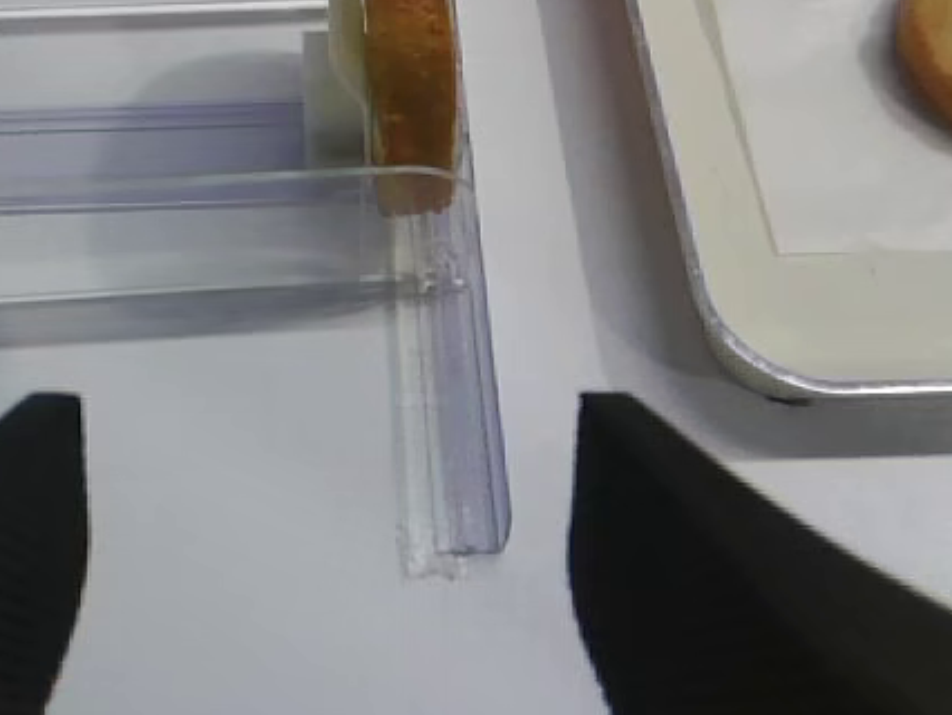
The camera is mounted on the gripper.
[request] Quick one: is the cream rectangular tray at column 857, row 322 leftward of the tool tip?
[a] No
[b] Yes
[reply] [a]
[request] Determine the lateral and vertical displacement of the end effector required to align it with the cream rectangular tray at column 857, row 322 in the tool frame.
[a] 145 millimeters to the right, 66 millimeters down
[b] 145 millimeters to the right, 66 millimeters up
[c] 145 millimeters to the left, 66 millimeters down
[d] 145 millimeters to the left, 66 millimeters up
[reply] [a]
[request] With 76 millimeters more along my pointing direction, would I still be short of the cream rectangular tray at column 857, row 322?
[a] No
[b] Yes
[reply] [b]
